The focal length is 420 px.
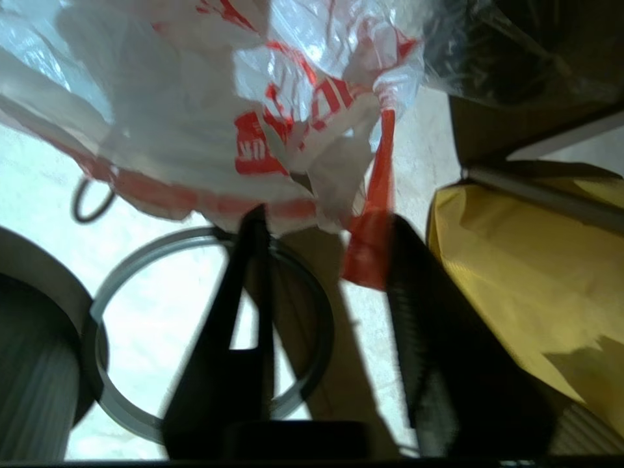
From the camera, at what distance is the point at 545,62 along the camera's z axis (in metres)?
0.366

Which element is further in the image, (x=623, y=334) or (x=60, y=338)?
(x=60, y=338)

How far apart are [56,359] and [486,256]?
383 mm

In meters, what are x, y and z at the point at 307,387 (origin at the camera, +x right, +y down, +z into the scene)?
(-0.006, 0.178, 0.484)

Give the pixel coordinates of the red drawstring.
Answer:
(371,247)

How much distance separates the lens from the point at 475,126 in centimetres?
44.4

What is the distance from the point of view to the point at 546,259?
0.323 metres

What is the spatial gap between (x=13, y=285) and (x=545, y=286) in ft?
1.474

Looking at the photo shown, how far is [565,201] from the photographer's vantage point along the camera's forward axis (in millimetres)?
351

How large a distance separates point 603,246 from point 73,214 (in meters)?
0.418

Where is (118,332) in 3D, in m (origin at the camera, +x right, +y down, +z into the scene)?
(-0.194, 0.098, 0.406)

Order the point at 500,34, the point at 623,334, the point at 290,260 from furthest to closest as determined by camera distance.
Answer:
the point at 290,260
the point at 500,34
the point at 623,334

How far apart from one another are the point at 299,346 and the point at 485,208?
244 mm

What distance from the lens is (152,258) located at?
39.0 centimetres

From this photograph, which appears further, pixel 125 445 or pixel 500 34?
pixel 125 445

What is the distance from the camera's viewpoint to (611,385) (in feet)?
1.231

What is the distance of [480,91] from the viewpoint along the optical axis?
391 millimetres

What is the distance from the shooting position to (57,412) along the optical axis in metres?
0.309
